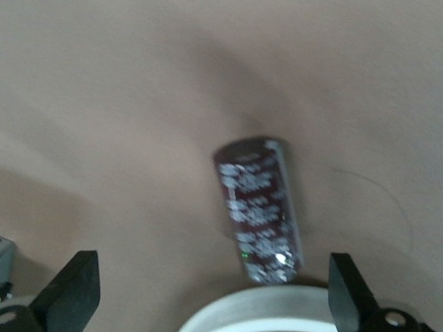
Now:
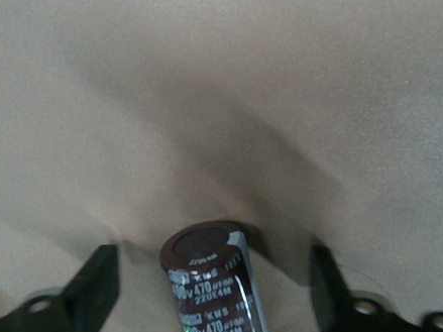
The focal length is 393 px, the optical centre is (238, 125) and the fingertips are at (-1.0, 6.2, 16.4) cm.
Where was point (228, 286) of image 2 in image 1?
[267, 179]
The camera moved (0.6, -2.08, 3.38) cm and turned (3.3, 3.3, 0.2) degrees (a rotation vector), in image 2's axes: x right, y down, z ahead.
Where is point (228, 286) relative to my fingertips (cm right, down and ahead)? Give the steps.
In image 1: (267, 179)
Lens distortion: small
Corrected for the turn = (267, 179) rotated by (-3.3, -3.3, -0.2) degrees = (245, 202)
Disparity in y = 202 − 286 = -84 px
Pixels from centre = 202 − 125 = 77 px
Depth = (focal length × move down − pixels from centre × move ahead) ÷ disparity = (393 × (-2.08) − 77 × 3.38) ÷ (-84) = (-817.44 − 260.26) ÷ (-84) = -1077.7 ÷ (-84) = 12.8 cm
Right of the camera = (x − centre x) × depth ÷ focal length = (228 − 238) × 12.8 ÷ 393 = -0.3 cm
Down from the camera = (y − centre y) × depth ÷ focal length = (286 − 125) × 12.8 ÷ 393 = 5.2 cm
From the fingertips = (right, down, depth) − fingertips = (-0.3, 5.2, 12.8) − (-1.0, 6.2, 16.4) = (0.7, -1.0, -3.6) cm
Would closing now pinch that exact spot? maybe
